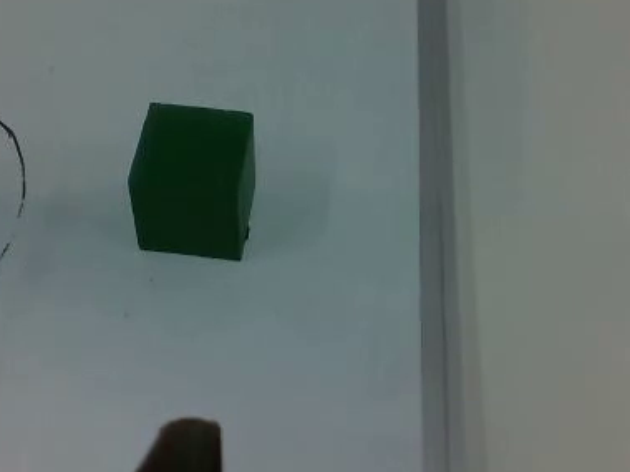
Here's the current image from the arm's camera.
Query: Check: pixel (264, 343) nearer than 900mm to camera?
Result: yes
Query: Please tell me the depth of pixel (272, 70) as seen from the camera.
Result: 553mm
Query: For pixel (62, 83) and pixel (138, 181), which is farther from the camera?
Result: pixel (62, 83)
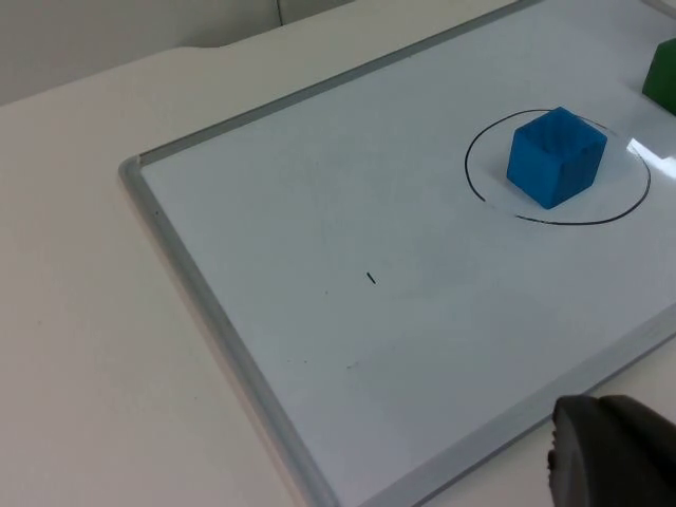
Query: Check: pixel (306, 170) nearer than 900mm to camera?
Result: yes
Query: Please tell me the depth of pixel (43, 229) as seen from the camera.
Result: 544mm
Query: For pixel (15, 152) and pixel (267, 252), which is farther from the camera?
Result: pixel (15, 152)
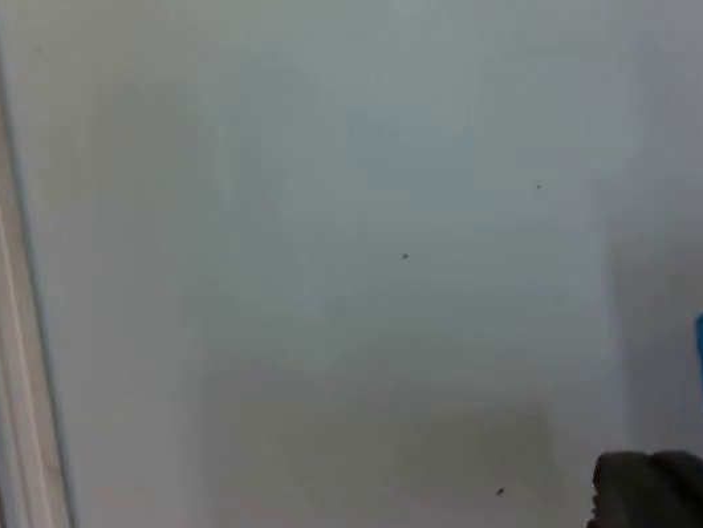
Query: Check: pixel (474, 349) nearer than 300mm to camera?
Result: yes
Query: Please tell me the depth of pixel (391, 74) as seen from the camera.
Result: 157mm
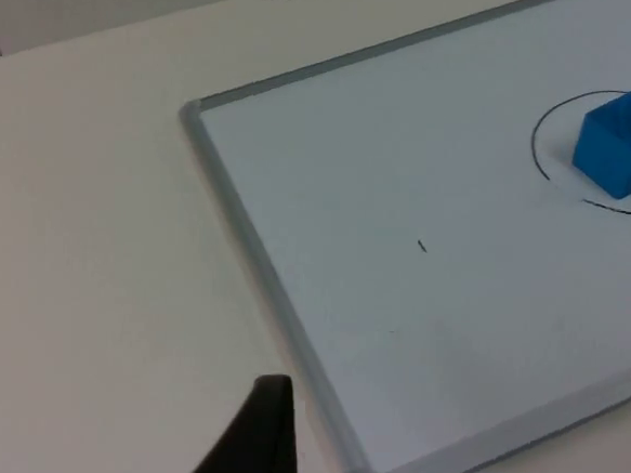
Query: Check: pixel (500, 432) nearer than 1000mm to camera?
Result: yes
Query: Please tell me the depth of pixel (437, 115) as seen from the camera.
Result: 582mm
